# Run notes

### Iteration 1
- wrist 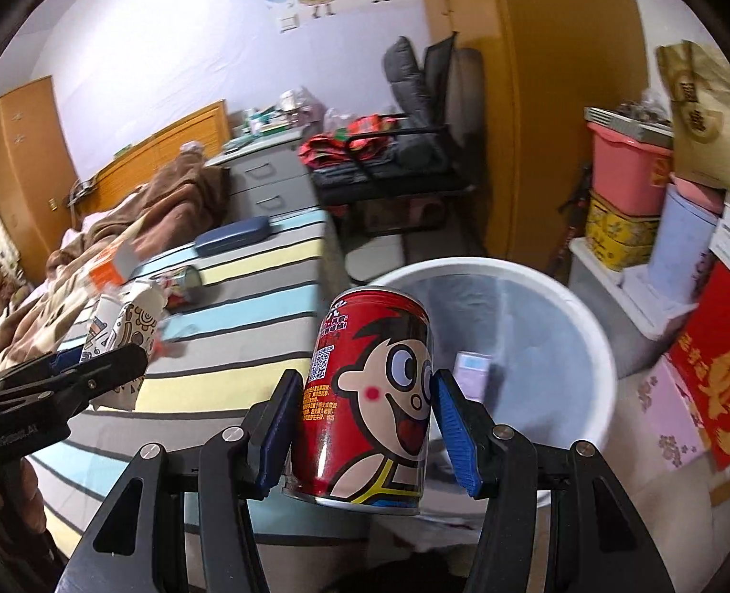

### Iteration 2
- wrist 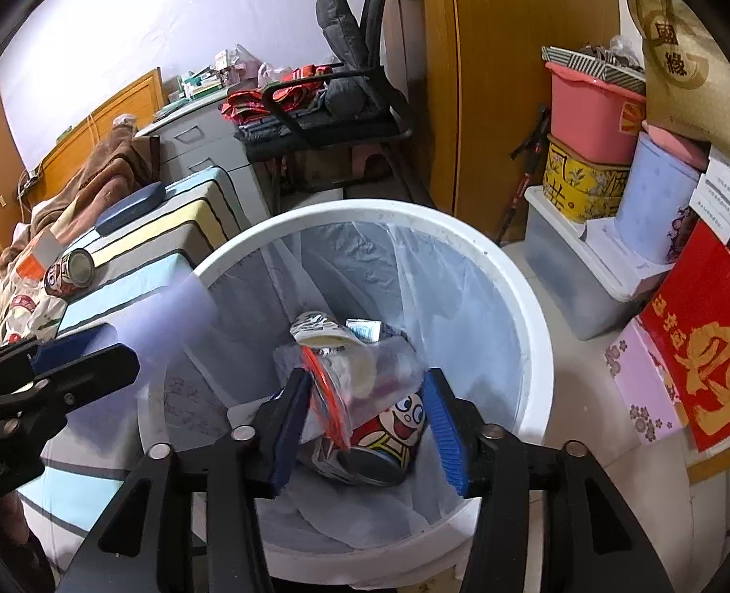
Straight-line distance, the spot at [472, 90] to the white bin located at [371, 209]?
0.551m

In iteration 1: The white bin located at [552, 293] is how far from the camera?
0.232m

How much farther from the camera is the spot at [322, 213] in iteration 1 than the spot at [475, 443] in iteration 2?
0.391m

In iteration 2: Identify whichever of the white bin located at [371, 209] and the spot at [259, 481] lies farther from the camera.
the white bin located at [371, 209]

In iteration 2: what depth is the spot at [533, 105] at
0.523m

